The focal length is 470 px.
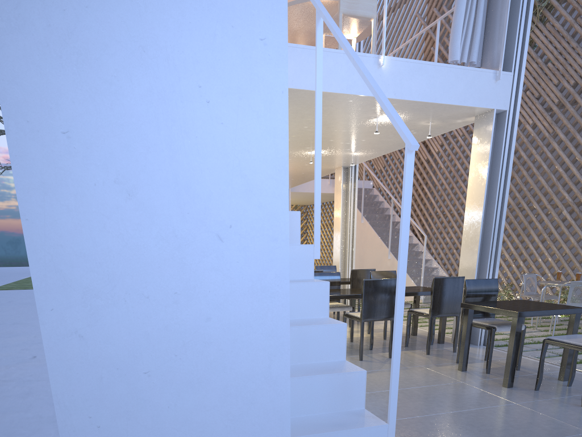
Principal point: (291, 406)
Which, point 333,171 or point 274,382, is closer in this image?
point 274,382

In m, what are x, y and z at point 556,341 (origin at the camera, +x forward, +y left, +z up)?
(1.81, -1.03, 0.25)

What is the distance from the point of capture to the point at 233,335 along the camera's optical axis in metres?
0.39

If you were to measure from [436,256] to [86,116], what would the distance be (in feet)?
18.3

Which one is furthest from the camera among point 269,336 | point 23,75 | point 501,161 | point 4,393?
point 501,161

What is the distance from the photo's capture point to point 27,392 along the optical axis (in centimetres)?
198

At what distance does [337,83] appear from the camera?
2107 millimetres

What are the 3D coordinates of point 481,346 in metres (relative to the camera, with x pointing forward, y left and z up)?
(2.79, -1.14, 0.36)

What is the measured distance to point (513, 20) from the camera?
7.58ft

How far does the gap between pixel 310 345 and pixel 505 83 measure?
7.18ft

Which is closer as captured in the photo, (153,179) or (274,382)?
(153,179)

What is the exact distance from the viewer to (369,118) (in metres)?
2.54

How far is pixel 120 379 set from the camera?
0.37 metres

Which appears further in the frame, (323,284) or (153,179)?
(323,284)

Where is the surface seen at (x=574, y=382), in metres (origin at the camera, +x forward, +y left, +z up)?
(2.04, -1.24, 0.11)

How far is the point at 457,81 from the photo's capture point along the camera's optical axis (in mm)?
2278

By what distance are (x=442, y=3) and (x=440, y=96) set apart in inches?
152

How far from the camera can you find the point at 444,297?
98.3 inches

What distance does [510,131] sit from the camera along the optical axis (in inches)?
96.3

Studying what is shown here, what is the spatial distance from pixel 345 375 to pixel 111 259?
29.7 inches

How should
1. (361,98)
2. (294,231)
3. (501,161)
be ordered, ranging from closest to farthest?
(294,231)
(361,98)
(501,161)

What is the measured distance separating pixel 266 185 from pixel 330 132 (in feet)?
9.57

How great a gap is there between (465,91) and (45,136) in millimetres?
2631
